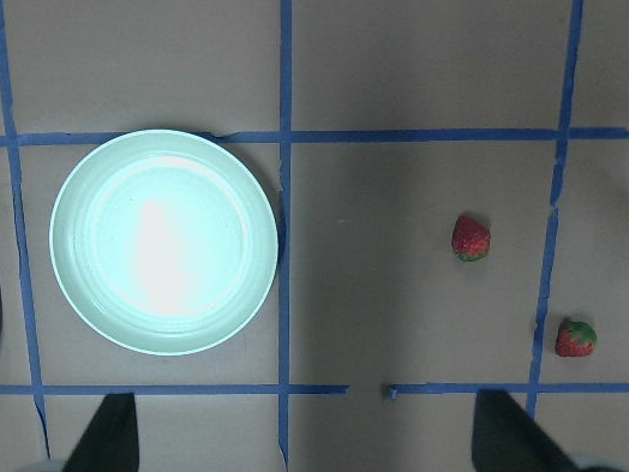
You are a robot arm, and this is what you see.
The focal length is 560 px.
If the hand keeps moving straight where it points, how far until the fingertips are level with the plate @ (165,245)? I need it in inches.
13.5
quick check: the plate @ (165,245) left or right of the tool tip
left
